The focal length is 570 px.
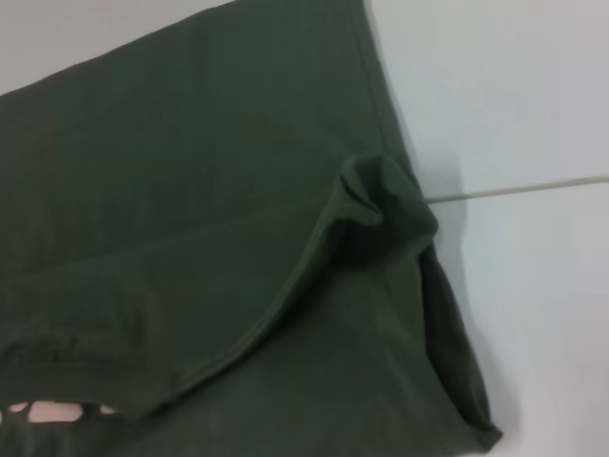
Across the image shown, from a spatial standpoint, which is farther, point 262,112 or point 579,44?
point 262,112

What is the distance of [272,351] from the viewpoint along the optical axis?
1.058ft

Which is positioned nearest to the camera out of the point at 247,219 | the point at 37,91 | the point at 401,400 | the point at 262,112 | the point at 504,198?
the point at 401,400

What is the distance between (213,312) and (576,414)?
20.3 cm

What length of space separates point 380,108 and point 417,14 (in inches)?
3.71

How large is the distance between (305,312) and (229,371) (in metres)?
0.05

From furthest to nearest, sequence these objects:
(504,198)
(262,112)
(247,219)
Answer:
(262,112) → (247,219) → (504,198)

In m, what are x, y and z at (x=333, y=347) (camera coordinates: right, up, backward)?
(0.013, -0.063, -0.311)

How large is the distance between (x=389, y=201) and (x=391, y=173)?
1.6 centimetres

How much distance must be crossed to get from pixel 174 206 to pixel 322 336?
159 mm

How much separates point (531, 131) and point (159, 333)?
0.26 m

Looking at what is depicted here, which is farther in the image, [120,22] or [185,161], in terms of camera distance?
[120,22]

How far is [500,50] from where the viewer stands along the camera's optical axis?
39.6 cm

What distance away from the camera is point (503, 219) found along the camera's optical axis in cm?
33.0

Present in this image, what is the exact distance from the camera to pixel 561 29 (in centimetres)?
39.0

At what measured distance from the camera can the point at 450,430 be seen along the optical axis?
270 mm

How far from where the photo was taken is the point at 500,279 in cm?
31.2

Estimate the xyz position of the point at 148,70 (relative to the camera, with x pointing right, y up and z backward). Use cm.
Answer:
(-14.0, 13.9, -50.6)

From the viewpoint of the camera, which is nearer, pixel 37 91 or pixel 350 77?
pixel 350 77

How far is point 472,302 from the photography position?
31.0 cm

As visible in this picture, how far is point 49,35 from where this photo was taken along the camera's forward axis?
0.59m

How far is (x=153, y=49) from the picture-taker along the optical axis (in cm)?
52.2

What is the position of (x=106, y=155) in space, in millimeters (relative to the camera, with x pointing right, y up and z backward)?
(-163, 60, -463)
